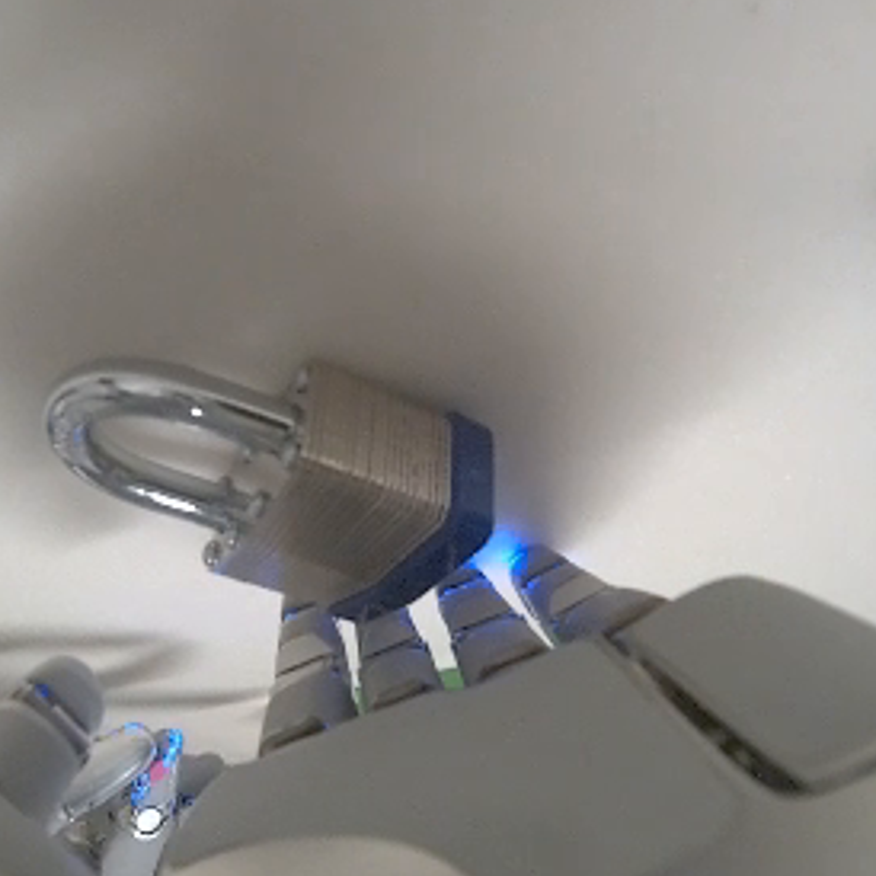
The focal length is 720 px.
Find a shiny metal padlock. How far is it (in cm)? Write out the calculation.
Location: (289, 481)
Edges: (56, 389), (481, 548)
Apparent span = √((481 − 56)² + (548 − 389)²) = 454 px
Actual span ≈ 7.0 cm
Distance from the camera = focal length × actual span ÷ apparent span = 720 × 7.0 ÷ 454 = 11.1 cm
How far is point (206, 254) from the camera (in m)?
0.093
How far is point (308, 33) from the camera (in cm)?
6.9
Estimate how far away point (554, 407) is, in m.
0.125
